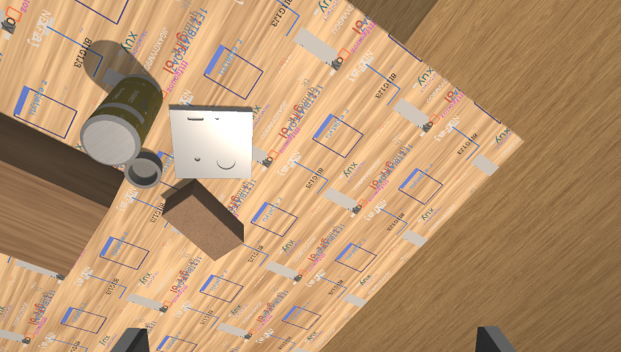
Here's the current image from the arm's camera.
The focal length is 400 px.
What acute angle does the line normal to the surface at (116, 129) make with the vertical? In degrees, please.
0°
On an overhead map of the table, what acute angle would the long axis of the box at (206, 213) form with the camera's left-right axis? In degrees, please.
56°
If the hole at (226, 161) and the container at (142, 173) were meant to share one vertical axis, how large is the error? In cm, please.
11 cm
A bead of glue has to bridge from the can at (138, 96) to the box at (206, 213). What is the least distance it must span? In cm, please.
10 cm
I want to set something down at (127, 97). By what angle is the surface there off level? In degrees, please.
90°
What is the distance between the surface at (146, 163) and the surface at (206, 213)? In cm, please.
10 cm
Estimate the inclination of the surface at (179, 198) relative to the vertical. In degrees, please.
1°
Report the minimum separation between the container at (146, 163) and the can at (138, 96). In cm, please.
5 cm
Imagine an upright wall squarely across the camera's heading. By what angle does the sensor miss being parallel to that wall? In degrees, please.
58°
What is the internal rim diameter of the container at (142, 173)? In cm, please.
4 cm
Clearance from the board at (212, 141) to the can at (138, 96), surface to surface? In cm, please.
1 cm
